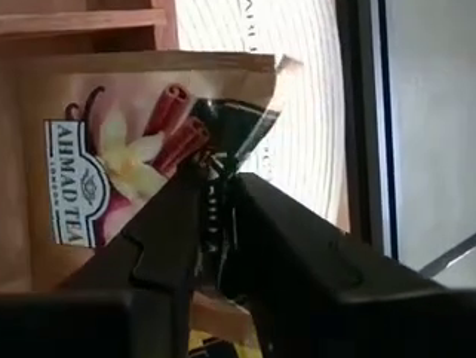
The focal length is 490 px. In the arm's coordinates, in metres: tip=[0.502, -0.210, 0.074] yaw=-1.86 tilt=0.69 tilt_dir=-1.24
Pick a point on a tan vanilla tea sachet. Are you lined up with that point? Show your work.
Tan vanilla tea sachet: at (137, 161)
Going straight down, the gripper lands at: (89, 166)
Error right in the image ≈ -0.015 m (measured parallel to the ground, though from here the point appears right of the landing spot)
Error up in the image ≈ 0.007 m
Image right, in the arm's axes = (cos(yaw), sin(yaw)) = (cos(-1.86), sin(-1.86)) = (-0.285, -0.958)
Image up, in the arm's axes = (-sin(yaw), cos(yaw)) = (0.958, -0.285)
Move = error right × image right + error up × image up = -0.015 × (-0.285, -0.958) + 0.007 × (0.958, -0.285) = (0.011, 0.012) m
Target = tip + move = (0.502, -0.210) + (0.011, 0.012) = (0.513, -0.198) m
Distance to move = √(0.011² + 0.012²) = 0.016 m
Lined up (within 0.02 m)? 0.016 < 0.02, so yes
